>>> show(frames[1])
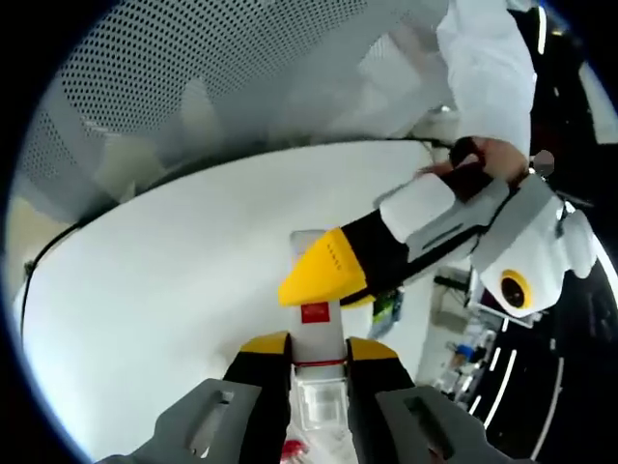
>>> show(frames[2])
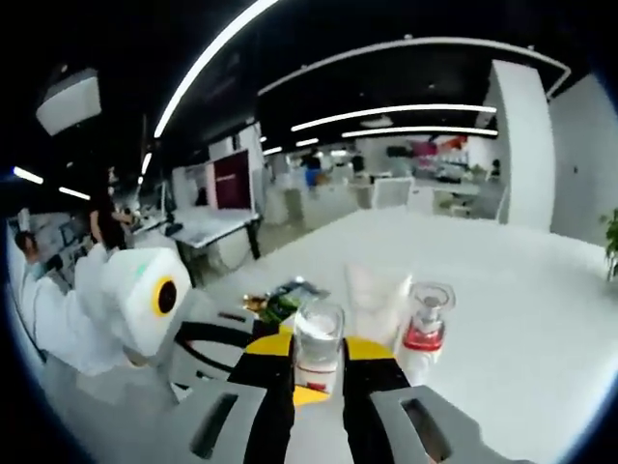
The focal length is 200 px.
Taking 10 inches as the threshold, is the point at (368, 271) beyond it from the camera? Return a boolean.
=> False
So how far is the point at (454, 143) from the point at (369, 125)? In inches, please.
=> About 74.4 inches
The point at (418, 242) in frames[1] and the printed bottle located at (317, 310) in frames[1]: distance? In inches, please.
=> About 2.5 inches
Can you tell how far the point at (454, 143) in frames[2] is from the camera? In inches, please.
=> About 129.2 inches
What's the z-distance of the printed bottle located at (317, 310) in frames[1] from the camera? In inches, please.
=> About 4.1 inches
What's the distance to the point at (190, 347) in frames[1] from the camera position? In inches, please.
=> About 6.2 inches
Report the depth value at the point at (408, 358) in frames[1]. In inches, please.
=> About 23.5 inches
